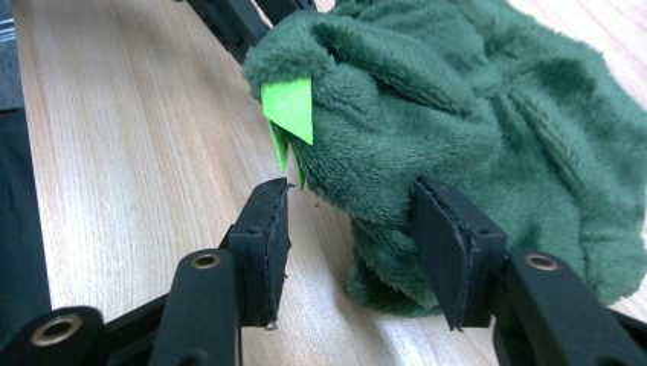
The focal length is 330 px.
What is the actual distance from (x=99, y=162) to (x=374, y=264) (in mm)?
136

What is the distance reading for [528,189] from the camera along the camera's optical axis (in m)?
0.11

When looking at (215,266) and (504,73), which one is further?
(504,73)

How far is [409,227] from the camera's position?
93 millimetres

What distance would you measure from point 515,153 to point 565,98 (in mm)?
31

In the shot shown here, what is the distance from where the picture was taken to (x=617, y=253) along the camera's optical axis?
0.11 metres

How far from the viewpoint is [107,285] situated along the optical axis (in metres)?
0.13

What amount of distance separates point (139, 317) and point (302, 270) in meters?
0.08

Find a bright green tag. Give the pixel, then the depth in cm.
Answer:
[290, 110], 8.8 cm

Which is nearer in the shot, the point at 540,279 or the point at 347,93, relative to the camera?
the point at 540,279

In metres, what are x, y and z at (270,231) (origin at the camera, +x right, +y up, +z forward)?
(-0.012, -0.011, 0.075)

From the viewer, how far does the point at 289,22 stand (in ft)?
0.31

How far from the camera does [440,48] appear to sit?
0.431 feet

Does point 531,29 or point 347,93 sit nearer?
point 347,93

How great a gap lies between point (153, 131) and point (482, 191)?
0.15m

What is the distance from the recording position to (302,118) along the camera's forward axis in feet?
0.29

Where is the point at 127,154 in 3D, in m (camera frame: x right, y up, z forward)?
(-0.094, 0.013, 0.158)

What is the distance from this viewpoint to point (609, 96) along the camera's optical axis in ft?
0.39
